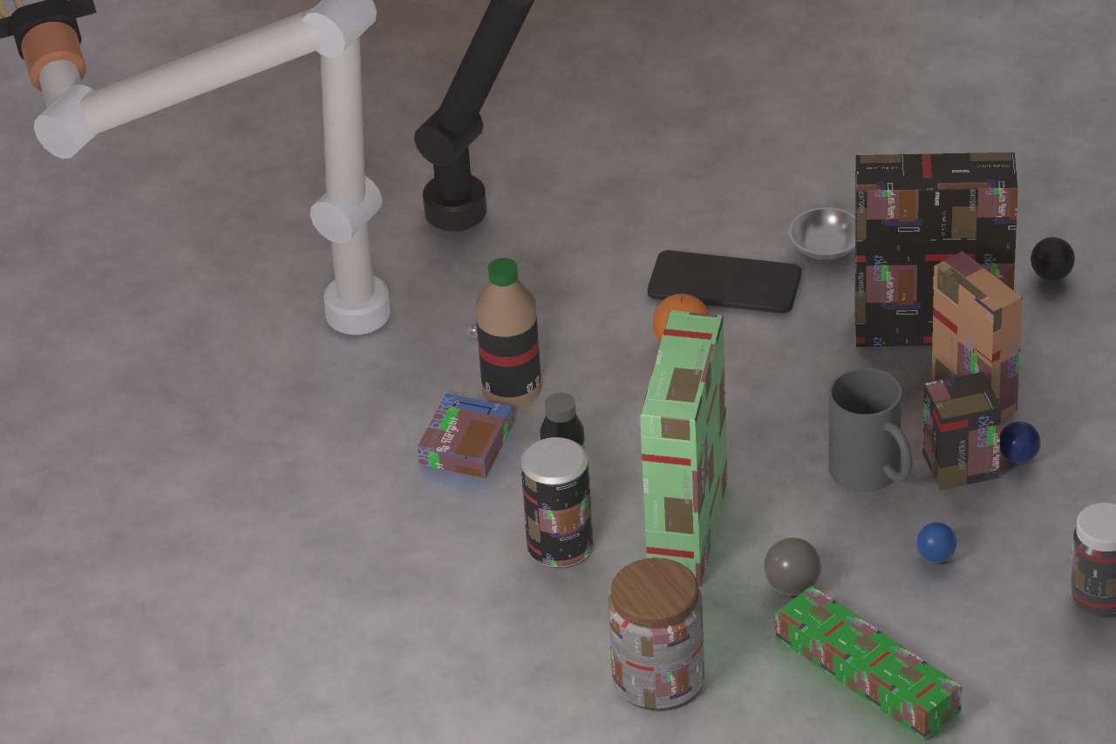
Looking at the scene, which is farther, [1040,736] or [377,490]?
[377,490]

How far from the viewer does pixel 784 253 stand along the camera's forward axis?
13.383ft

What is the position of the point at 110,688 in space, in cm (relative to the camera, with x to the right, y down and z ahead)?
(-43.2, 30.6, 364.4)

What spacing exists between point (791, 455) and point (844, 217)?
0.36 meters

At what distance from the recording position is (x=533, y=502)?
368.5 centimetres

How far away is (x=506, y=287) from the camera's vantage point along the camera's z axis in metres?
3.83

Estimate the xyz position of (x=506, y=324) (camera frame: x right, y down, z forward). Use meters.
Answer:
(-0.052, -0.048, 3.839)

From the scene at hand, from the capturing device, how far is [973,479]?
379.4cm

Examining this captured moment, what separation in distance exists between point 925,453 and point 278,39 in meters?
0.77

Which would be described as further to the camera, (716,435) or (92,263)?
(92,263)

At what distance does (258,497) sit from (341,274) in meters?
0.28

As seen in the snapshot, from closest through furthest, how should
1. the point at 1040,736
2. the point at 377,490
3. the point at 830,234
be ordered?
the point at 1040,736
the point at 377,490
the point at 830,234

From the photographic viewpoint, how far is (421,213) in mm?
4161

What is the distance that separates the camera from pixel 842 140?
4220 mm

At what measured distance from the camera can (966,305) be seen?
379.6cm

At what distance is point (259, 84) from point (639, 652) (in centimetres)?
109.4

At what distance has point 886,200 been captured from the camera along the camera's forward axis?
12.555 ft
